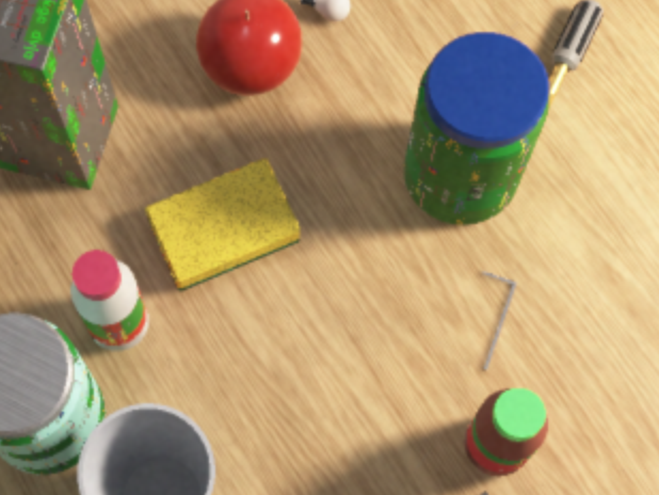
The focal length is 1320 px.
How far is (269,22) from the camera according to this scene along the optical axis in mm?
934

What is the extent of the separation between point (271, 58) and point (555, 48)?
214mm

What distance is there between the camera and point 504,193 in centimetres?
91.5

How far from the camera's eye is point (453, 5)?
3.344ft

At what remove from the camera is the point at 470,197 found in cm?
90.4

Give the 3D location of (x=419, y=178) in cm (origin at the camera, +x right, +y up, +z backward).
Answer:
(6.1, 4.8, -92.0)

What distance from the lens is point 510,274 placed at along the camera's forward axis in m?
0.950

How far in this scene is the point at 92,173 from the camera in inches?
37.69

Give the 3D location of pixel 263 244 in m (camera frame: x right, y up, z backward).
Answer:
(-0.046, 0.002, -0.927)

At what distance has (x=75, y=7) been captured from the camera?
81.5cm

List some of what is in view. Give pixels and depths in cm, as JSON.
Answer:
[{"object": "cup", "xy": [146, 474], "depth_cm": 89.3}]

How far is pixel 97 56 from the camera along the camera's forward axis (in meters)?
0.892
